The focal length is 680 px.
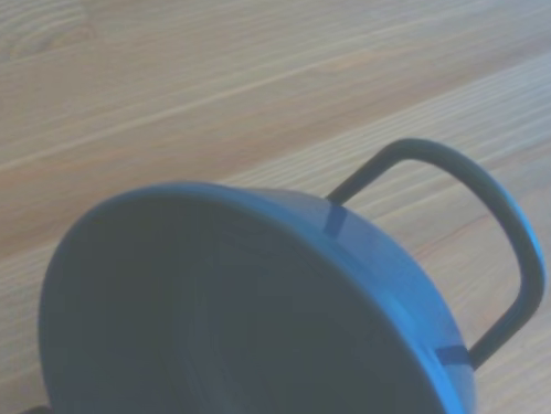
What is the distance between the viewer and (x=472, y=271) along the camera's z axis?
0.281 m

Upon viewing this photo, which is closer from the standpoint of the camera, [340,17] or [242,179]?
[242,179]

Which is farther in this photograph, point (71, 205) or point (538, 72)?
point (538, 72)

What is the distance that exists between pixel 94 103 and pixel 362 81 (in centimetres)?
12.0

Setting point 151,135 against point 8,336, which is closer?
point 8,336

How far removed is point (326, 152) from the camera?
0.293m

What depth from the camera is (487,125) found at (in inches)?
12.33

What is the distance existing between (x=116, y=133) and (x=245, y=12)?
3.44 inches

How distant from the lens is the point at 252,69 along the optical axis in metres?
0.305

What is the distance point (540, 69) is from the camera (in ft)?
1.089

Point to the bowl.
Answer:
(260, 342)

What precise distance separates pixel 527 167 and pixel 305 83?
0.353ft

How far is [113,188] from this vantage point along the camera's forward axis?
27.1 centimetres

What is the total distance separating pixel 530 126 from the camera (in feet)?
1.040

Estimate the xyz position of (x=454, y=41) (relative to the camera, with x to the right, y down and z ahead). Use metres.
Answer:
(0.088, -0.081, 0.331)

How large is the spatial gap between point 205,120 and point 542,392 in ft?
0.571

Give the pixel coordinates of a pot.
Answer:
(514,244)

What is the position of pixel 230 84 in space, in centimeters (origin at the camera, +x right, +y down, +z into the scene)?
(-2.0, -5.4, 30.0)

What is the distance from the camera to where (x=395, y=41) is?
325 millimetres
